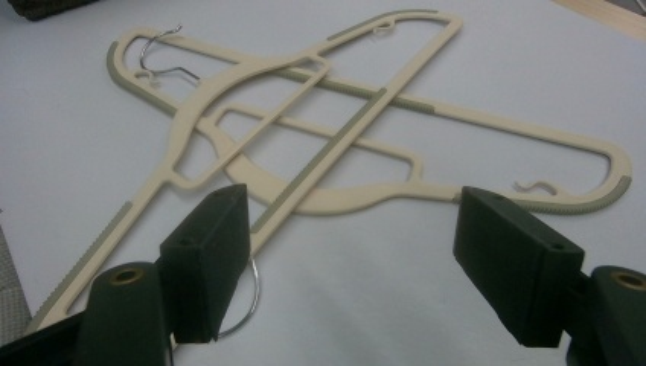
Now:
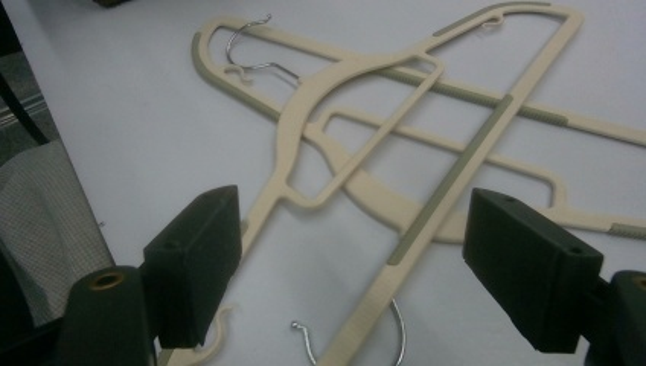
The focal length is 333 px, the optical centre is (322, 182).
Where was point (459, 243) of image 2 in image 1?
[319, 214]
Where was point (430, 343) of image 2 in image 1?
[278, 298]
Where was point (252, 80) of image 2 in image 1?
[159, 82]
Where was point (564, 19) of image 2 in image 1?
[447, 23]
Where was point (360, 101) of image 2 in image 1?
[253, 98]
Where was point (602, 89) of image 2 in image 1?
[470, 81]
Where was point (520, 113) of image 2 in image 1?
[393, 103]
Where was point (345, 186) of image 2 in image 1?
[225, 170]
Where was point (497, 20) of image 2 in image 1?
[388, 26]
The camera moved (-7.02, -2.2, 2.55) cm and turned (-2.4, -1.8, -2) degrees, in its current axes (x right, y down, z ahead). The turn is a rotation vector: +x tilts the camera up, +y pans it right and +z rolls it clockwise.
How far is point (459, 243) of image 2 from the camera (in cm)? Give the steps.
Same point in image 1: (319, 214)
Lens distortion: small
Corrected for the turn = (319, 214) rotated by (2.4, 1.8, 2) degrees = (329, 200)
Shift in x = 329 − 459 = -130 px
Pixels from centre = 329 − 322 = 7 px
Depth = (focal length × move right − pixels from centre × move ahead) / shift = (333 × (-7.02) − 7 × 2.55) / (-130) = (-2337.66 − 17.85) / (-130) = -2355.51 / (-130) = 18.1 cm
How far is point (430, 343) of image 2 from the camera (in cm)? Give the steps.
Same point in image 1: (278, 298)
Lens distortion: small
Corrected for the turn = (278, 298) rotated by (2.4, 1.8, 2) degrees = (285, 281)
Shift in x = 285 − 430 = -145 px
Pixels from centre = 285 − 322 = -37 px
Depth = (focal length × move right − pixels from centre × move ahead) / shift = (333 × (-7.02) − (-37) × 2.55) / (-145) = (-2337.66 − (-94.35)) / (-145) = -2243.31 / (-145) = 15.5 cm
